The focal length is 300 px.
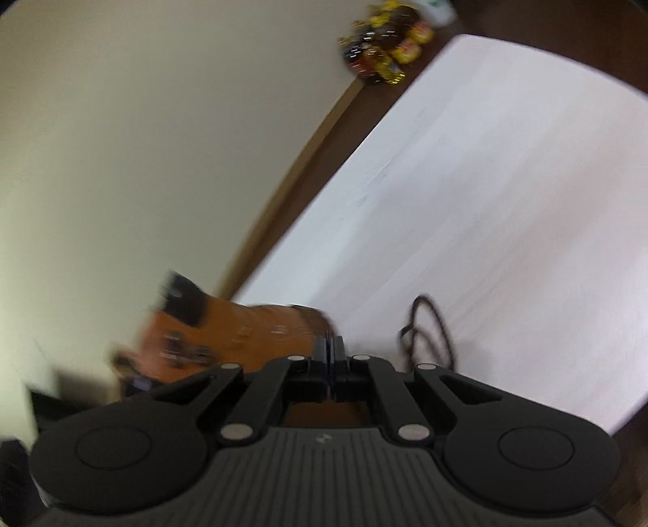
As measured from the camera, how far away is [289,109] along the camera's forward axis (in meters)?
1.463

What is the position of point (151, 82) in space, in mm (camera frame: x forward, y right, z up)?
(1053, -815, 905)

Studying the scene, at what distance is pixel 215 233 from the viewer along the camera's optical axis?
170.5cm

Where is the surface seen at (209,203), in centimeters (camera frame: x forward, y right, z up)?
(158.2, -63.5, 38.6)

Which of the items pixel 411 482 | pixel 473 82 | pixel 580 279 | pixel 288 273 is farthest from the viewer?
pixel 288 273

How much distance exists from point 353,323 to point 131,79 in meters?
1.507

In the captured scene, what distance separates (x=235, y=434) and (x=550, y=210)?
9.90 inches

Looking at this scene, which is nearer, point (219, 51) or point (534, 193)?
point (534, 193)

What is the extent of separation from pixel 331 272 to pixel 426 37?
164.5cm

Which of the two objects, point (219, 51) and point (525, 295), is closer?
point (525, 295)

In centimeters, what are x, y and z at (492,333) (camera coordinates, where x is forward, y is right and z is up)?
(20.0, 13.0, -4.7)

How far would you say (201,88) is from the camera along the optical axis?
3.912ft

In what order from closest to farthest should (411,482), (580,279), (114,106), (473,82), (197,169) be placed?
(411,482) → (580,279) → (473,82) → (114,106) → (197,169)

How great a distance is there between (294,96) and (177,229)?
0.991 metres

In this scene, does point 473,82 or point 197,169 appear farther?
point 197,169

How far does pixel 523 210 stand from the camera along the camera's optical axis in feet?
0.668

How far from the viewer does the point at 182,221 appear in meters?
1.562

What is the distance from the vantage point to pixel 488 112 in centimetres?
24.7

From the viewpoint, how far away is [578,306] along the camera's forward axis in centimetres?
15.2

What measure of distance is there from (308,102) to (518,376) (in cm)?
166.8

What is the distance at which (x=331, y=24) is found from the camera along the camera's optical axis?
4.048 feet

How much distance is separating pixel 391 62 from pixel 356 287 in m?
1.591

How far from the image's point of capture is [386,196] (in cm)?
32.5
